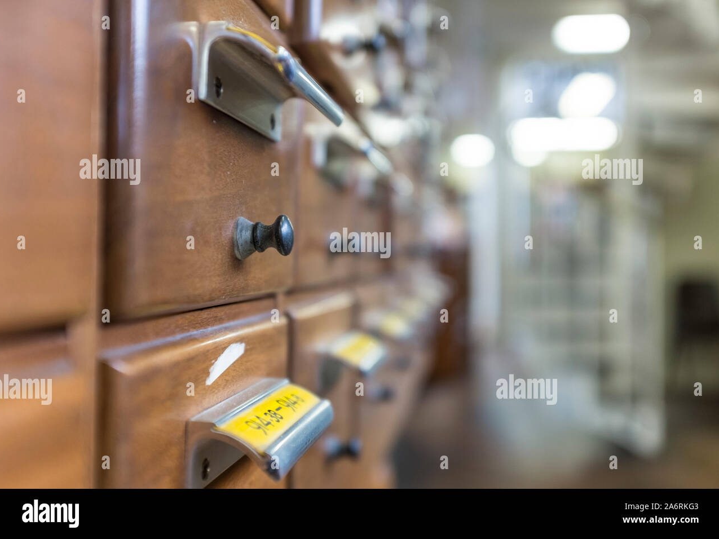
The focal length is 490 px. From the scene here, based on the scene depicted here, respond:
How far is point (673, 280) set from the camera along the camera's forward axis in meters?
3.08

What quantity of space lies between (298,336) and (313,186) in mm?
128

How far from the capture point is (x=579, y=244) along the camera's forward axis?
3.04 m

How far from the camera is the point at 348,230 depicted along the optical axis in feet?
1.81

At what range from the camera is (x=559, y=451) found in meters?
1.90

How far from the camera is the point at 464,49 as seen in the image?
133 inches

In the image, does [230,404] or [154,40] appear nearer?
[154,40]

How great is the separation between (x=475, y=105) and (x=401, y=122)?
315cm

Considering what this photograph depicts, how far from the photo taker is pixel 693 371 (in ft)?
10.1

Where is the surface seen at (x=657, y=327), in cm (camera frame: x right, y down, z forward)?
(128, 25, 211)

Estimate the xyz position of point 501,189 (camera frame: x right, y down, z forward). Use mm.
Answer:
(1159, -656, 3994)

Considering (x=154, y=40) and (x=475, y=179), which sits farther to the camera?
(x=475, y=179)

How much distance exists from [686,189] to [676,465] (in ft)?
4.78

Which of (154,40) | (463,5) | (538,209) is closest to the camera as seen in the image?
(154,40)

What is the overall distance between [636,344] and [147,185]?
7.66 ft

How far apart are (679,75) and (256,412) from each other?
2548mm

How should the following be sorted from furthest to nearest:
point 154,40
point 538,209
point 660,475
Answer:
point 538,209
point 660,475
point 154,40

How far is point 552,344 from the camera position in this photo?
316 centimetres

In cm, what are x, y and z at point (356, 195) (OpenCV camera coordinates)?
(0, -9, 59)

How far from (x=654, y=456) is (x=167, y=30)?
2361mm

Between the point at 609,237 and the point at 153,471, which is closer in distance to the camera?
the point at 153,471

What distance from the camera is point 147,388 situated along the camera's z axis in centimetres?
21

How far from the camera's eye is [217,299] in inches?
10.3
